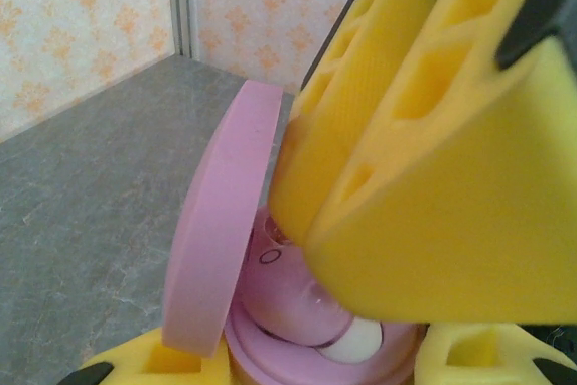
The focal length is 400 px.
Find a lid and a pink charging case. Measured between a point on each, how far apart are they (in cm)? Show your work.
Lid: at (224, 196), depth ≈ 6.1 cm
Pink charging case: at (282, 373), depth ≈ 7.2 cm
Difference in the image plane ≈ 3.4 cm
Depth difference = 7.2 - 6.1 = 1.1 cm
Total distance = √(difference in the image plane² + depth difference²) = √(3.4² + 1.1²) = 3.6 cm
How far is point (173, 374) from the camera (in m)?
0.067
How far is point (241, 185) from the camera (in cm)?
6.2
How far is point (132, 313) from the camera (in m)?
0.409
